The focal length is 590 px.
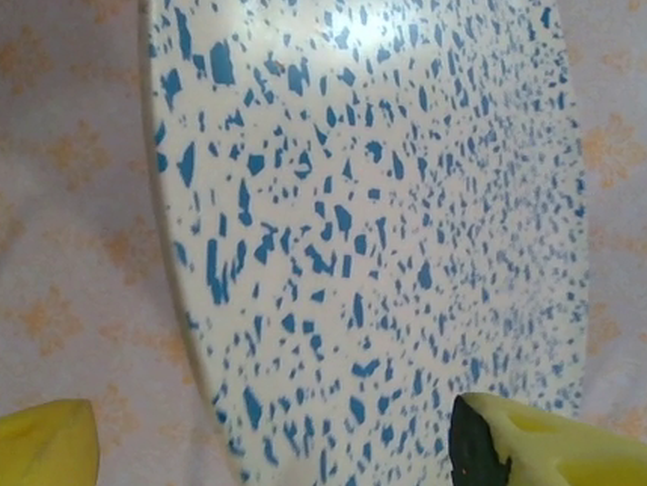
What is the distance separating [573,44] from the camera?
1.589 ft

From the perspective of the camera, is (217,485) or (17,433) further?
(217,485)

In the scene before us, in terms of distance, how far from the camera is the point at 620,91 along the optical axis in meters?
0.486

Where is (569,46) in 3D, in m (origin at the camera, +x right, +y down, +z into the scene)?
(0.197, -0.159, 0.484)

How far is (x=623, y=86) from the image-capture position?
48.6 centimetres

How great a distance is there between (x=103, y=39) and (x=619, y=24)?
42.2 centimetres

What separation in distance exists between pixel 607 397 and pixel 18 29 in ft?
1.870

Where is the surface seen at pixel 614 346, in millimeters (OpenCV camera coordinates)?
(229, 81, 494)

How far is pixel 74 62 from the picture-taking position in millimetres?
476

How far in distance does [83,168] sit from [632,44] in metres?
0.458

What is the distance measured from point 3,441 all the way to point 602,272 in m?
0.492

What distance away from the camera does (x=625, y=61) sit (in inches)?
19.10

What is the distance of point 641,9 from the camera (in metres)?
0.484

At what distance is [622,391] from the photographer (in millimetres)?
496

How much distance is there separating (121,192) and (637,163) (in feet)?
1.370

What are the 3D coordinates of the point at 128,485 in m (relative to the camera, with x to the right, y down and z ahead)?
(-0.163, 0.202, 0.493)

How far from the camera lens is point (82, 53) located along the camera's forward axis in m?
0.476

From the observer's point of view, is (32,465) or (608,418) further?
(608,418)

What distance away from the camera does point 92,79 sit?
0.477 metres

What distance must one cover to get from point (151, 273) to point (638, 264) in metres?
0.391

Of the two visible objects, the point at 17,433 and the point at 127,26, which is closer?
the point at 17,433
